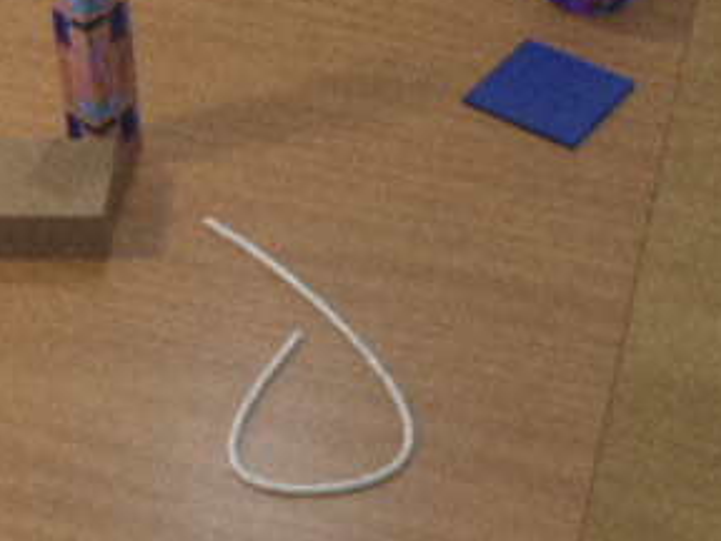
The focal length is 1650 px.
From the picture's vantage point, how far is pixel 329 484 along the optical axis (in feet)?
3.45

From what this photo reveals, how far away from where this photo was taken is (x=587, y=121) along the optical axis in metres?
1.32

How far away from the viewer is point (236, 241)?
1.22 metres

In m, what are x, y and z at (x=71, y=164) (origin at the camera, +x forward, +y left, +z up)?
(1.221, 0.212, 0.078)

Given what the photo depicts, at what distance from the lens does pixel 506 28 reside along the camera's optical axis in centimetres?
143.0

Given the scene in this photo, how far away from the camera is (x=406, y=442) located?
3.538ft

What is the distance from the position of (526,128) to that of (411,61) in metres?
0.13

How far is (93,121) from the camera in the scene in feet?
4.07

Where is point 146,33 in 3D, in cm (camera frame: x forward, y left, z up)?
(141.7, 18.3, 20.3)

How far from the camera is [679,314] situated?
247.7 centimetres

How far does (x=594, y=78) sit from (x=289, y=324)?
0.38 metres

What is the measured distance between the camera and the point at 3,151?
123.1cm

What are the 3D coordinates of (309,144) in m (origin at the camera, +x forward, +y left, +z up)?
(1.310, 0.041, 0.100)

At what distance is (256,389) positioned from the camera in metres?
1.11

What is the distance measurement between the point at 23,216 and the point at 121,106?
0.13m
